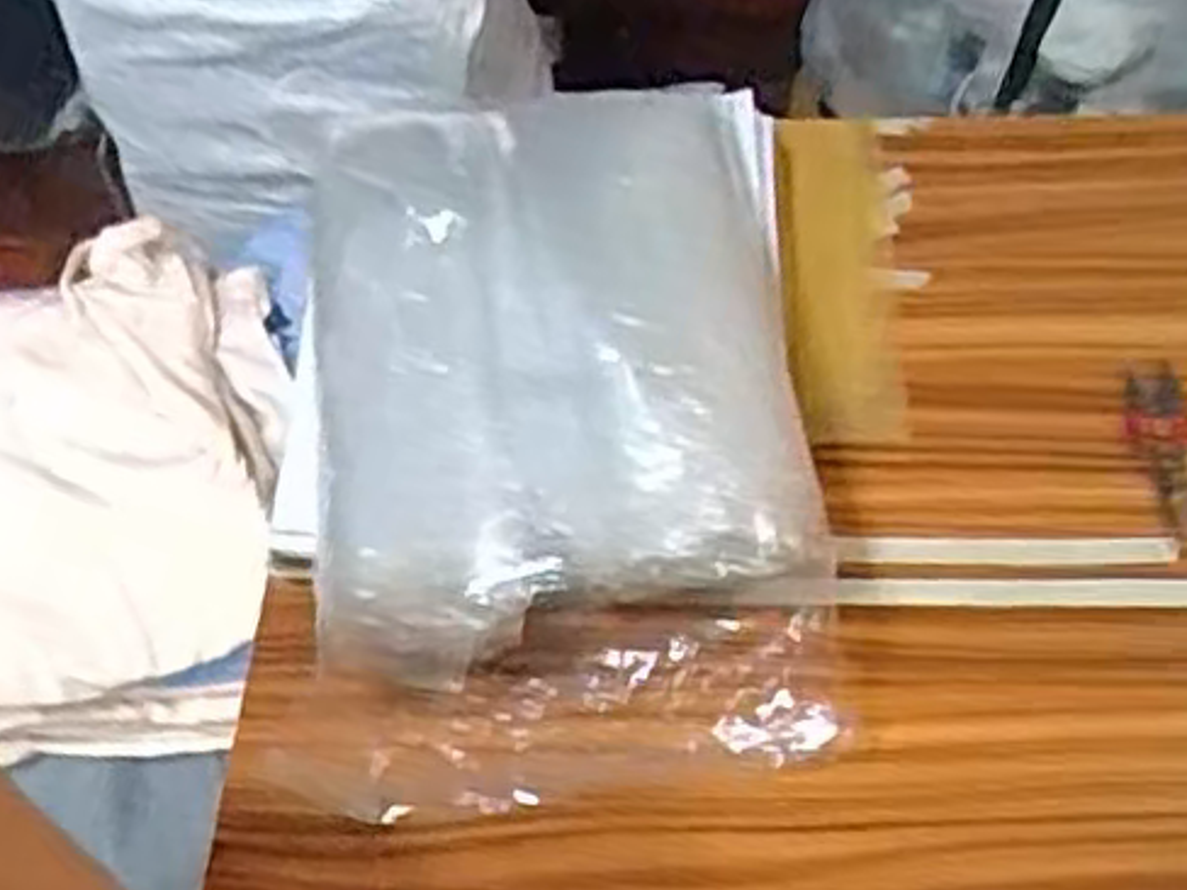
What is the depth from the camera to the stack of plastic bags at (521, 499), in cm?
59.3
